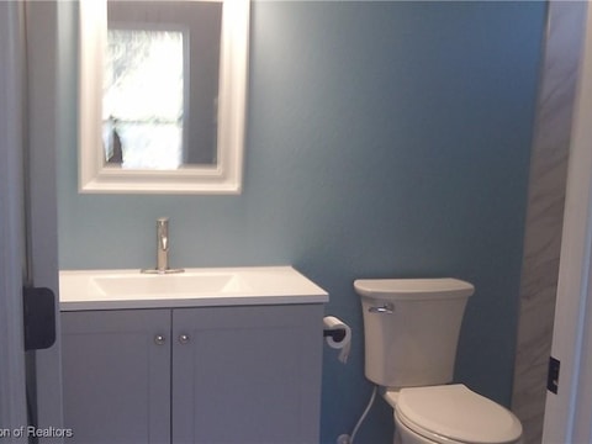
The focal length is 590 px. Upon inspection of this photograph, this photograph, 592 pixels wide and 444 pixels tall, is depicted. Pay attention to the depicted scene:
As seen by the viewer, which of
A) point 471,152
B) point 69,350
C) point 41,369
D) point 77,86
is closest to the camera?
point 41,369

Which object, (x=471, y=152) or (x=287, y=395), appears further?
(x=471, y=152)

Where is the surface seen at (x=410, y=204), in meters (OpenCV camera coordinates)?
(0.42, -0.07, 2.21)

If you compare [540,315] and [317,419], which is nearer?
[317,419]

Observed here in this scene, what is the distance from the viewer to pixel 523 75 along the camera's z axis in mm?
2237

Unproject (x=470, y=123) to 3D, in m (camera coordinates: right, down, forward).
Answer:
(0.65, -0.37, 2.23)

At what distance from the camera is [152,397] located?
65.0 inches

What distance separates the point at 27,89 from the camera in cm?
80

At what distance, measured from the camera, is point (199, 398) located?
1.68 meters

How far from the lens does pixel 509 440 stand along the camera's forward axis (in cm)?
177

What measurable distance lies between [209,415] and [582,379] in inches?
42.6

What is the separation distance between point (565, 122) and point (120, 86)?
154 cm

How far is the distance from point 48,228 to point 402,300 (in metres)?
1.45

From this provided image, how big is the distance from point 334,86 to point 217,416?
1.16 metres

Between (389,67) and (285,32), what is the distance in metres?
0.39

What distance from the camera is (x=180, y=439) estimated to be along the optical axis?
1.69 m

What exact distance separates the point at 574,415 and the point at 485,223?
141 centimetres

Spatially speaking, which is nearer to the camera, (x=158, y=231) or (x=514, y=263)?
(x=158, y=231)

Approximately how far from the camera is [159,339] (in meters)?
1.62

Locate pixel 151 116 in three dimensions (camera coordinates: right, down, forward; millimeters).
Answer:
(-483, -351, 1965)

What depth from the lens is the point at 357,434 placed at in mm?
2302

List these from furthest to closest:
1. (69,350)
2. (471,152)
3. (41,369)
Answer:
(471,152)
(69,350)
(41,369)

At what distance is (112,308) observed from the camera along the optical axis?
159 cm
